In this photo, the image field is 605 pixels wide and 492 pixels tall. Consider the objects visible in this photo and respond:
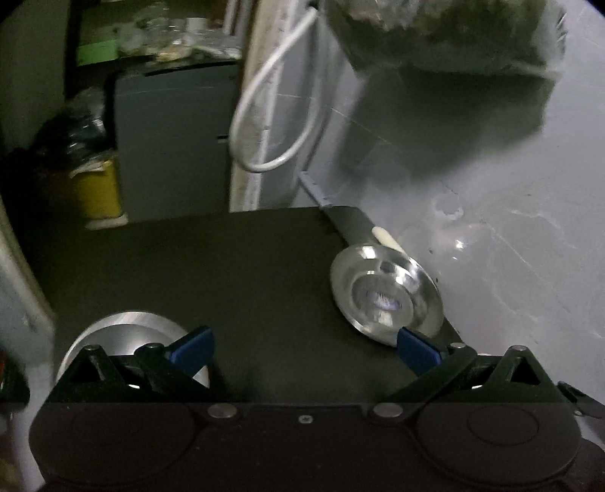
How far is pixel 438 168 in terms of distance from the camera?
13.63 inches

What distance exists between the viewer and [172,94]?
74.6 cm

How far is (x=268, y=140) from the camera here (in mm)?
627

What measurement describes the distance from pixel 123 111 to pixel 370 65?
0.834 m

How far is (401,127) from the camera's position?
0.388m

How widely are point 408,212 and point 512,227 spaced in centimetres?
17.4

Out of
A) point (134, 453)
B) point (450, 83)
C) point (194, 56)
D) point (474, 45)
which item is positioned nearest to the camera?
point (134, 453)

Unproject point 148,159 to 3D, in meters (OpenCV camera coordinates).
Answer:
(-0.570, -0.364, 0.861)

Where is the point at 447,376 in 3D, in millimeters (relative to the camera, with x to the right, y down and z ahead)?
(43, 36, 74)

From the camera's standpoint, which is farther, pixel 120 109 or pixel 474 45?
pixel 120 109

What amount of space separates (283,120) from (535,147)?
52.8 centimetres

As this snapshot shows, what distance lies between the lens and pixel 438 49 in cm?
19.5

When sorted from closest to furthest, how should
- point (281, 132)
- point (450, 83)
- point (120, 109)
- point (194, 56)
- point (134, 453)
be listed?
point (134, 453)
point (450, 83)
point (281, 132)
point (120, 109)
point (194, 56)

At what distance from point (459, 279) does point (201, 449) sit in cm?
37.7

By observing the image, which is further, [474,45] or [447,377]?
[474,45]

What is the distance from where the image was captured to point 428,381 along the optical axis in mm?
72

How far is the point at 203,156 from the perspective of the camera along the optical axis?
3.153ft

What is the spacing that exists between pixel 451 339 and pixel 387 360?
11.3 centimetres

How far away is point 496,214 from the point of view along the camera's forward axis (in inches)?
11.01

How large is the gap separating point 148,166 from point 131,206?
7.53 inches

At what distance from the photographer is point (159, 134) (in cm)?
81.9

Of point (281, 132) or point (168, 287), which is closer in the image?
point (168, 287)

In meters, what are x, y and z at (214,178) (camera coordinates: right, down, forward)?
(-0.361, -0.323, 1.047)
